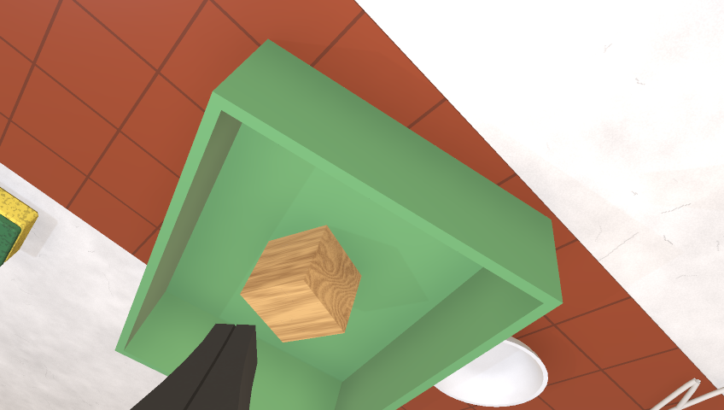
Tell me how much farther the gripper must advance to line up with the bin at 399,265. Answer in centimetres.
15.5

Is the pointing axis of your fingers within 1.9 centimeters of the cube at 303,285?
no

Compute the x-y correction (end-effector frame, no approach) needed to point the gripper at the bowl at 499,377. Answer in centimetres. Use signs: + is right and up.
(14.5, -15.7)

